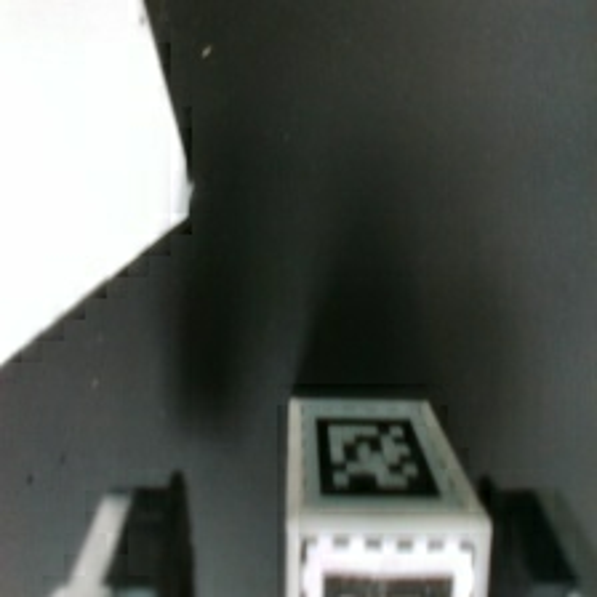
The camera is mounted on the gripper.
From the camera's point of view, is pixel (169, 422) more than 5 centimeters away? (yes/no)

Yes

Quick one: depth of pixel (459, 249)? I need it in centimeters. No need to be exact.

9 centimeters

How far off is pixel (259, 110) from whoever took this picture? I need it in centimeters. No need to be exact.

9 centimeters

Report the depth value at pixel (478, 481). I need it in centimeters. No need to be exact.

9 centimeters

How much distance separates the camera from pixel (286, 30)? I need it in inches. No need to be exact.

3 inches

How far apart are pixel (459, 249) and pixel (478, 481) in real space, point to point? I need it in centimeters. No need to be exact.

3 centimeters

